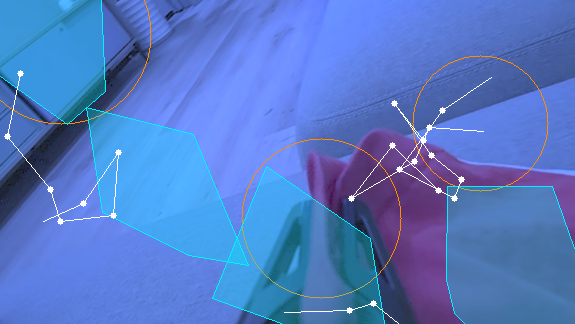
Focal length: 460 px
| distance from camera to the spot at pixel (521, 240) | 11.7 cm |
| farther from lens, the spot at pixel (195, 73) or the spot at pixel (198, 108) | the spot at pixel (195, 73) |
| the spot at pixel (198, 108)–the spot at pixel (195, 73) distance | 47.4 cm |
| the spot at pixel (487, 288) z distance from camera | 10.8 cm |
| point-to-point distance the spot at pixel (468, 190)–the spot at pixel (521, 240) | 2.3 cm |
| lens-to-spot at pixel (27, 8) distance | 285.7 cm |
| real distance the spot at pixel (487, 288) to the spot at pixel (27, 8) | 330.4 cm |
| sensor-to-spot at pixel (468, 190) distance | 13.6 cm |
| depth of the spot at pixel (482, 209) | 13.1 cm |
